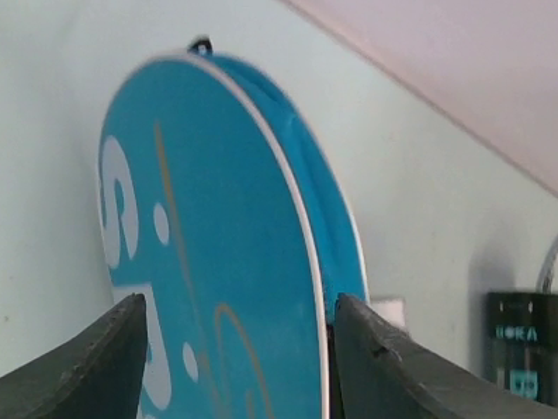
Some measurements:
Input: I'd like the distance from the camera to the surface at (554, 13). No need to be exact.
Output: roughly 43 cm
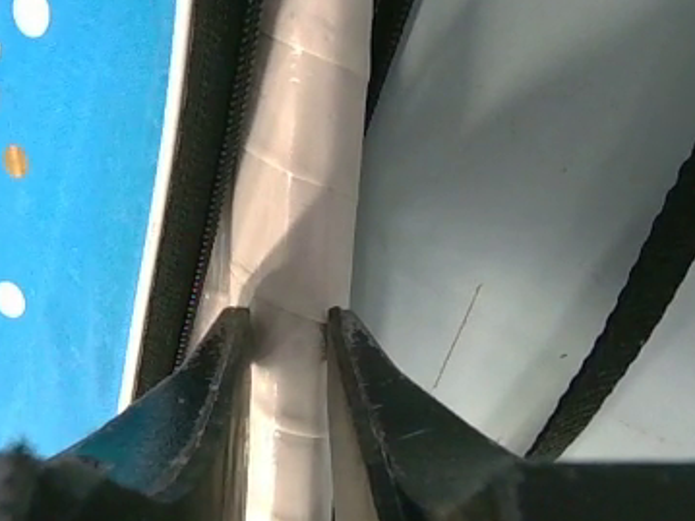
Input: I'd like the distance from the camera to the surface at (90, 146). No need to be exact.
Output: roughly 16 cm
